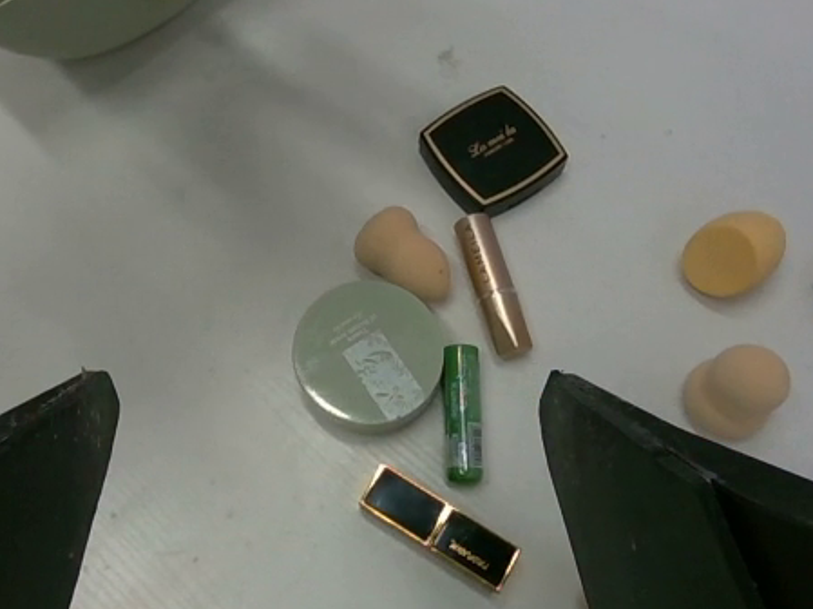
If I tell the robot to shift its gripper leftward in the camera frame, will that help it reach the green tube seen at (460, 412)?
no
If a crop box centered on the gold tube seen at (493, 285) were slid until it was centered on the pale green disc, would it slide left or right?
left
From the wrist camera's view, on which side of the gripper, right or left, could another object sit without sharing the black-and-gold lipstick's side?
left
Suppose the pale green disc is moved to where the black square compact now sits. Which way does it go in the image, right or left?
right
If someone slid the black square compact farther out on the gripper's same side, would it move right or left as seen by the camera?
right
